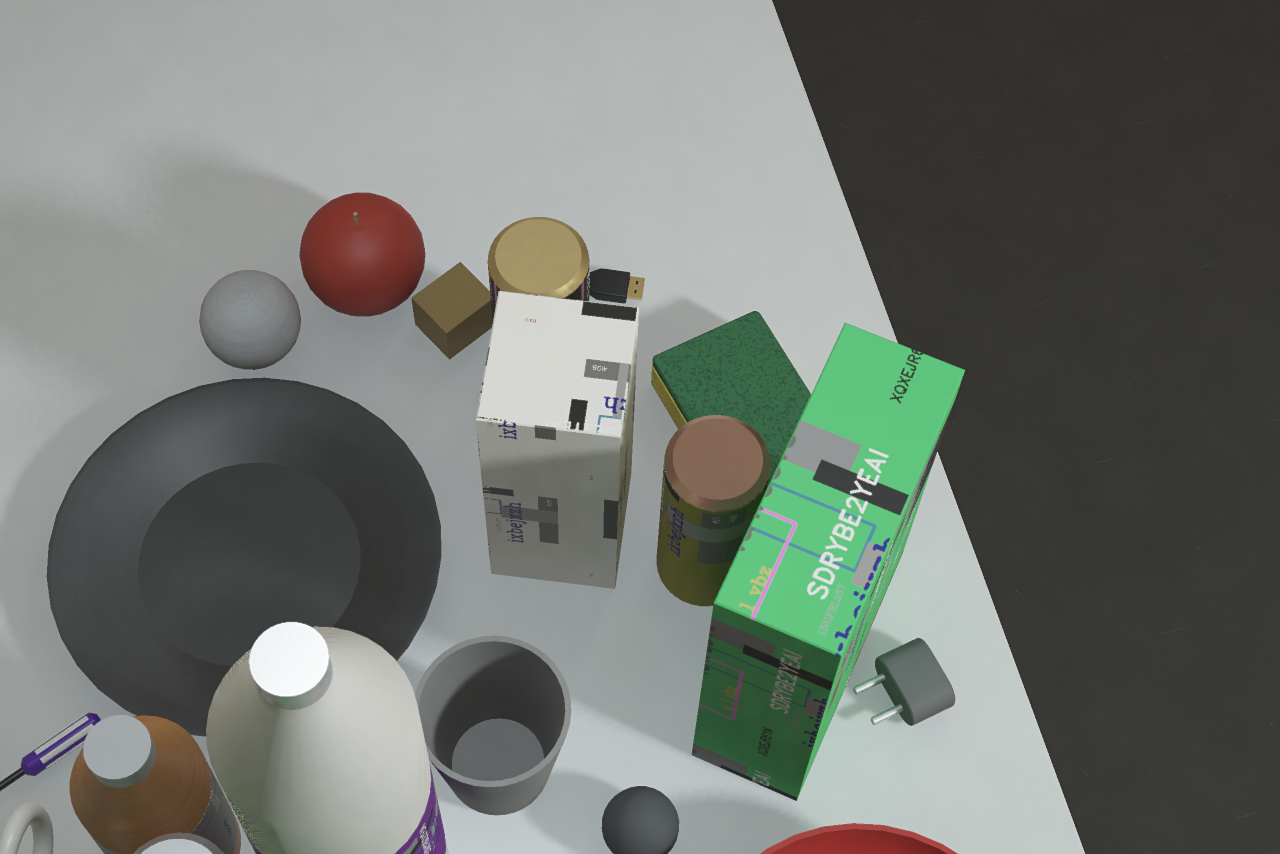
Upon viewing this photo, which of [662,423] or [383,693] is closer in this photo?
[383,693]

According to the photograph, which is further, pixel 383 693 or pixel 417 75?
pixel 417 75

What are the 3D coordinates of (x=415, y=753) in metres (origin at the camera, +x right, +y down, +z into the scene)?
(-0.094, 0.136, 0.876)

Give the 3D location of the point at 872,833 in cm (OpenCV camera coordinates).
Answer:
(11.6, 20.2, 104.7)

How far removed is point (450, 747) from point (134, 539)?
0.215m

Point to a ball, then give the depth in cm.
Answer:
(250,319), 116.6 cm

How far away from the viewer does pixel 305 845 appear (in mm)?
877

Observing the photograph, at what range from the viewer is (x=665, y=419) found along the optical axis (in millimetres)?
1204

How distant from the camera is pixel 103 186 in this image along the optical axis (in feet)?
4.153

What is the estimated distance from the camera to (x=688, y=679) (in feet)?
3.717

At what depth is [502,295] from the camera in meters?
1.021

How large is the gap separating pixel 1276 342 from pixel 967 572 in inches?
38.18

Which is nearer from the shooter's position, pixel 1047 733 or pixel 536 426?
pixel 536 426

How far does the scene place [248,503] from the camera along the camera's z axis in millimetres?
1169

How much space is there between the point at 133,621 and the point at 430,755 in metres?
0.212

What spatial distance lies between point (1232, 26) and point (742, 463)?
1.351m

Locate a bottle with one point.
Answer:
(148, 786)

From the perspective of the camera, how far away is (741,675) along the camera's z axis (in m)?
0.982

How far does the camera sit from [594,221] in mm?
1263
